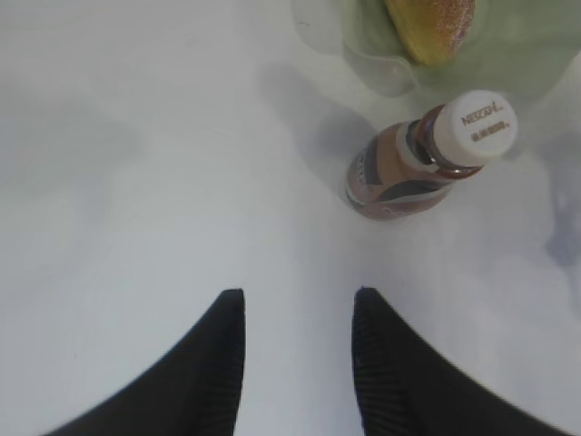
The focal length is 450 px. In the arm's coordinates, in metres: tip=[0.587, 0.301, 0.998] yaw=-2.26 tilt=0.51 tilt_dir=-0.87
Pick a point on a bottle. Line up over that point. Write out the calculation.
Bottle: pixel (404, 173)
Spot straight below the gripper: (264, 282)
Error right in the image ≈ 0.072 m
Error up in the image ≈ 0.066 m
Image right, in the arm's axes = (cos(yaw), sin(yaw)) = (cos(-2.26), sin(-2.26)) = (-0.636, -0.772)
Image up, in the arm's axes = (-sin(yaw), cos(yaw)) = (0.772, -0.636)
Move = error right * image right + error up * image up = 0.072 * (-0.636, -0.772) + 0.066 * (0.772, -0.636) = (0.005, -0.098) m
Target = tip + move = (0.587, 0.301) + (0.005, -0.098) = (0.592, 0.203) m
Length of the move = sqrt(0.005^2 + (-0.098)^2) = 0.098 m
Lined up before moving (within 0.02 m)? 0.098 >= 0.02, so no
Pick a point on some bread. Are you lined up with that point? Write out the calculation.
Bread: pixel (432, 27)
Spot straight below the gripper: (264, 282)
Error right in the image ≈ 0.114 m
Error up in the image ≈ 0.184 m
Image right, in the arm's axes = (cos(yaw), sin(yaw)) = (cos(-2.26), sin(-2.26)) = (-0.636, -0.772)
Image up, in the arm's axes = (-sin(yaw), cos(yaw)) = (0.772, -0.636)
Move = error right * image right + error up * image up = 0.114 * (-0.636, -0.772) + 0.184 * (0.772, -0.636) = (0.070, -0.205) m
Target = tip + move = (0.587, 0.301) + (0.070, -0.205) = (0.657, 0.096) m
Length of the move = sqrt(0.070^2 + (-0.205)^2) = 0.217 m
Lined up (within 0.02 m)? 0.217 >= 0.02, so no
